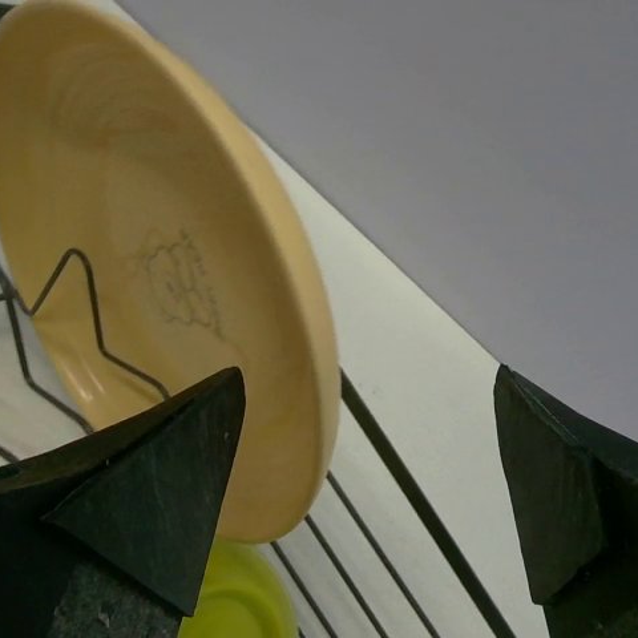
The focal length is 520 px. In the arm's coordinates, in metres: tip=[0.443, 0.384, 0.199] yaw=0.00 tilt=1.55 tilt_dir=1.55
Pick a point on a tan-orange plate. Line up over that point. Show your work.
Tan-orange plate: at (118, 160)
Where the gripper would land: (338, 399)
Offset right in the image ~ -0.082 m
Offset up in the image ~ 0.080 m
Image right, in the arm's axes = (cos(yaw), sin(yaw)) = (cos(0.00), sin(0.00)) = (1.000, 0.000)
Image up, in the arm's axes = (-sin(yaw), cos(yaw)) = (0.000, 1.000)
Move = offset right * image right + offset up * image up = -0.082 * (1.000, 0.000) + 0.080 * (0.000, 1.000) = (-0.082, 0.080) m
Goal = tip + move = (0.443, 0.384) + (-0.082, 0.080) = (0.361, 0.464) m
Distance to move = sqrt((-0.082)**2 + 0.080**2) = 0.115 m
Lined up to begin with (within 0.02 m)? 0.115 >= 0.02, so no
